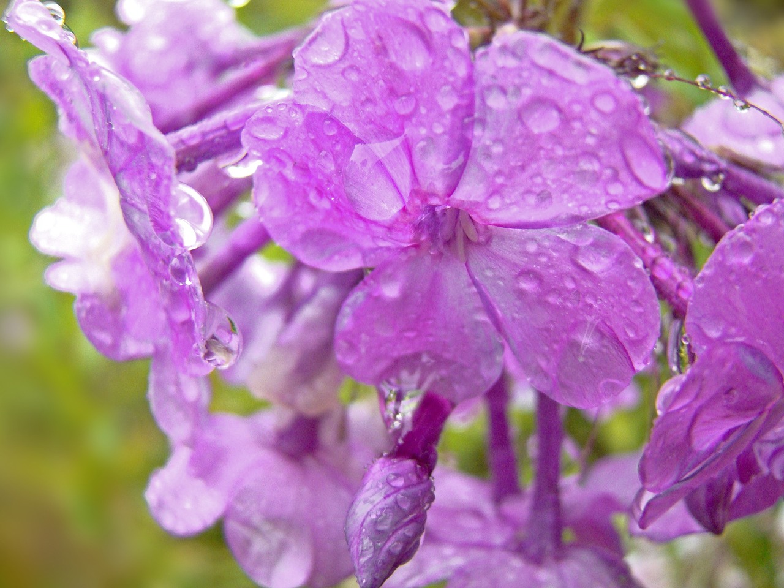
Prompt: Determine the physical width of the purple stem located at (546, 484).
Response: I'd say 0.2 cm.

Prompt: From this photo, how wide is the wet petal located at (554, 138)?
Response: 1.2 cm wide.

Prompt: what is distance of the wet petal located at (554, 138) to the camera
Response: Depth: 6.4 cm.

